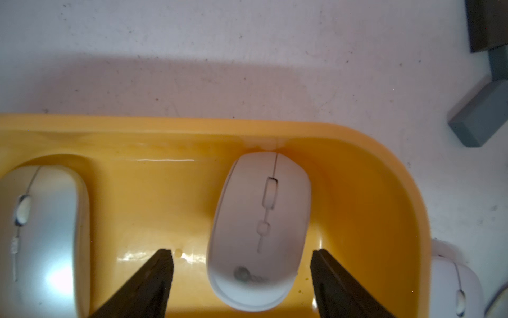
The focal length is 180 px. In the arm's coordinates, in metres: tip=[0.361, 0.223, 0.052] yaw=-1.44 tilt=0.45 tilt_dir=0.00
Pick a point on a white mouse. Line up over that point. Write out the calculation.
White mouse: at (261, 220)
Spot straight below the gripper: (248, 260)
Offset right in the image ≈ 0.006 m
Offset up in the image ≈ 0.022 m
Image right, in the arm's axes = (cos(yaw), sin(yaw)) = (cos(-1.44), sin(-1.44)) = (0.130, -0.991)
Image up, in the arm's axes = (-sin(yaw), cos(yaw)) = (0.991, 0.130)
Move = offset right × image right + offset up × image up = 0.006 × (0.130, -0.991) + 0.022 × (0.991, 0.130) = (0.023, -0.003) m
New position = tip + move = (0.361, 0.223) + (0.023, -0.003) = (0.384, 0.220) m
Length of the move = √(0.023² + (-0.003)²) = 0.023 m
Already lined up (within 0.02 m)? 0.023 ≥ 0.02, so no
